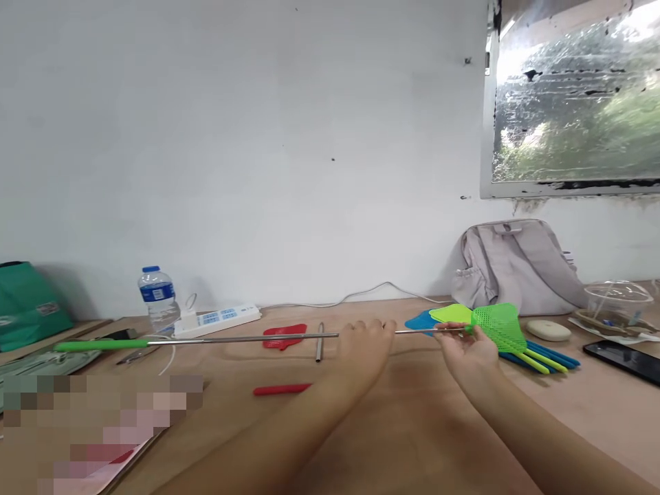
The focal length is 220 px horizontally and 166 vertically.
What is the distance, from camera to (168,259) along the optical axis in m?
0.786

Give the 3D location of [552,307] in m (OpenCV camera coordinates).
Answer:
(0.595, 0.214, 0.501)

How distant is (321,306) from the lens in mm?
735

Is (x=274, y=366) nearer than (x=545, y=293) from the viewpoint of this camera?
Yes

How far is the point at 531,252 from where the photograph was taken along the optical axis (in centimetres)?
56.1

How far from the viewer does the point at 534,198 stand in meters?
0.658

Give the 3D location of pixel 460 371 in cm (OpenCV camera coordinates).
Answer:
(15.9, 20.0, 24.3)

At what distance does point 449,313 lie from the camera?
1.806 ft

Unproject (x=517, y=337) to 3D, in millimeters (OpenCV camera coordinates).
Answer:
(329, 211, 338)

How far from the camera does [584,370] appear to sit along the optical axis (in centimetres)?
31.6

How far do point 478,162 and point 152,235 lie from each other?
1065 mm

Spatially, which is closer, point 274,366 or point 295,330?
point 274,366

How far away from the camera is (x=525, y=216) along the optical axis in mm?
677

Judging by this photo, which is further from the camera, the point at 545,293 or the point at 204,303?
the point at 204,303

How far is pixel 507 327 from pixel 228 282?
2.507ft

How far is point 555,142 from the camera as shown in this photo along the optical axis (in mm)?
6360

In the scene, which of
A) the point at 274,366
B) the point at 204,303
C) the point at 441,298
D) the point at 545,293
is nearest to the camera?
the point at 274,366

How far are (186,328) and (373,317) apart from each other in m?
0.482

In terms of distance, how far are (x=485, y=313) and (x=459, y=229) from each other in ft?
1.414

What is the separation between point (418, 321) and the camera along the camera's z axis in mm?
544

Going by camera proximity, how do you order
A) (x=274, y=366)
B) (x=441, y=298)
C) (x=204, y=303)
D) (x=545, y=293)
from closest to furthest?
(x=274, y=366), (x=545, y=293), (x=441, y=298), (x=204, y=303)

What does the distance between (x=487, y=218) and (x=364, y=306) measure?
56.4cm

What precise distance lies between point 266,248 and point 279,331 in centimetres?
31.0
